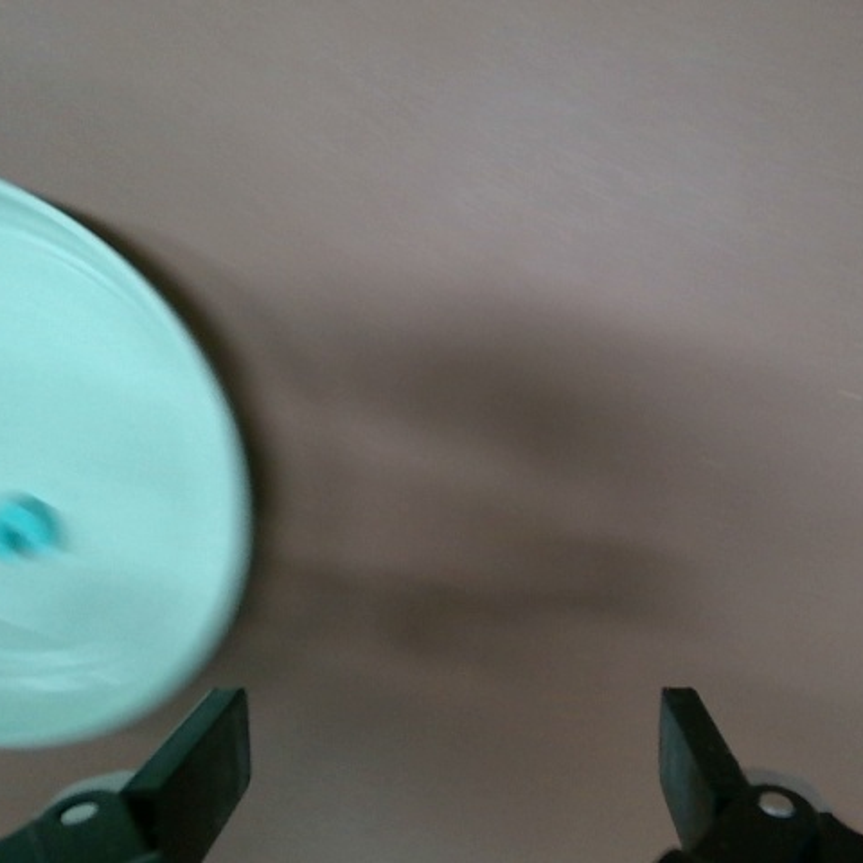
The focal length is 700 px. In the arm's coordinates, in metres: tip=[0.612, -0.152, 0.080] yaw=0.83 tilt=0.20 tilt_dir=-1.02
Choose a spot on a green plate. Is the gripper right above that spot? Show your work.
Green plate: pixel (85, 502)
Going straight down, the gripper lands at: (484, 546)
Offset right in the picture ≈ -0.142 m
Offset up in the picture ≈ 0.018 m
Picture right, in the arm's axes = (cos(yaw), sin(yaw)) = (cos(0.83), sin(0.83)) = (0.675, 0.738)
Picture up, in the arm's axes = (-sin(yaw), cos(yaw)) = (-0.738, 0.675)
Move = offset right × picture right + offset up × picture up = -0.142 × (0.675, 0.738) + 0.018 × (-0.738, 0.675) = (-0.109, -0.093) m
Goal = tip + move = (0.612, -0.152) + (-0.109, -0.093) = (0.503, -0.245) m
Length of the move = √((-0.109)² + (-0.093)²) = 0.143 m
Lined up (within 0.02 m)? 0.143 ≥ 0.02, so no
